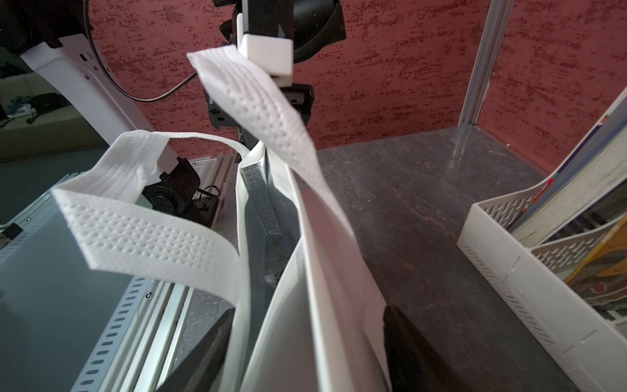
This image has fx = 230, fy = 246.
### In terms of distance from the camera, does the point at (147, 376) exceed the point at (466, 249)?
No

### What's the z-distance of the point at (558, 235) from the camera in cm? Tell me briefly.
Estimated at 31.3 cm.

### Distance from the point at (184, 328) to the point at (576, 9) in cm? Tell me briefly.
84.5 cm or so.

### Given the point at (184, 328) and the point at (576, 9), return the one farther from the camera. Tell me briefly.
Looks like the point at (576, 9).

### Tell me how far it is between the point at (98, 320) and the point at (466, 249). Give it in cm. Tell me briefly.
About 60.4 cm.

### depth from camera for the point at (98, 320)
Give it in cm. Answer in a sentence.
I'd say 37.4 cm.

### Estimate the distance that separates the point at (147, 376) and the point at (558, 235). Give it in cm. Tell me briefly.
Approximately 57.8 cm.

